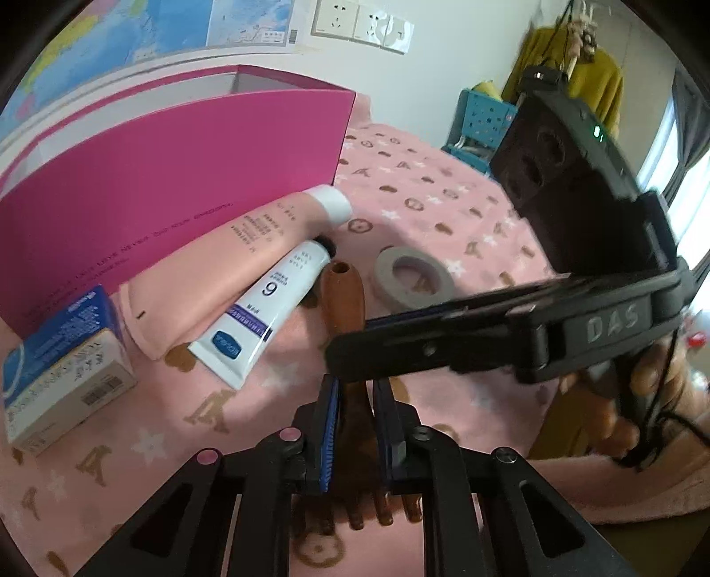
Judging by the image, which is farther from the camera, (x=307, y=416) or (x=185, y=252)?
(x=185, y=252)

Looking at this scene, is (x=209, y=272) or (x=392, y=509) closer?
(x=392, y=509)

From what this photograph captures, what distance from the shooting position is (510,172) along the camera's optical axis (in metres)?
0.118

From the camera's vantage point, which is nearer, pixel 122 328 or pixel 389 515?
pixel 389 515

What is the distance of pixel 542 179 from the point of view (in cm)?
9.4

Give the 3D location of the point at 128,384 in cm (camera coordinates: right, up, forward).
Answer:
(-11.8, -3.7, 10.1)

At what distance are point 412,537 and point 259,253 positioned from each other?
17.2cm

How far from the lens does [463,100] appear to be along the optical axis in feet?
2.079

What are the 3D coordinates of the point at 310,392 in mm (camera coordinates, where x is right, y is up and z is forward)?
(-22, -40, 129)

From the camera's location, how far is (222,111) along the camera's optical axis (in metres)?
0.106

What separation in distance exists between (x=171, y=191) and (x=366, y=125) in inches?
17.64

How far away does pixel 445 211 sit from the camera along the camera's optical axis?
0.880 feet

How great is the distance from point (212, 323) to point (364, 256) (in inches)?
4.52

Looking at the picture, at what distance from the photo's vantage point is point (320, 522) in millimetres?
91

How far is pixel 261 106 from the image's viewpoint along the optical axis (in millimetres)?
119

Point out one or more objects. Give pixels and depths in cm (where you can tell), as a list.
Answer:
- pink box (178, 187): 12.3 cm
- blue-and-white carton (62, 355)
- brown wooden back scratcher (344, 293): 14.4 cm
- pink tube (249, 253): 15.0 cm
- small white tube (266, 306): 13.7 cm

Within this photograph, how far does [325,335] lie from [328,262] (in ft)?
0.150

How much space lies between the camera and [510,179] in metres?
0.122
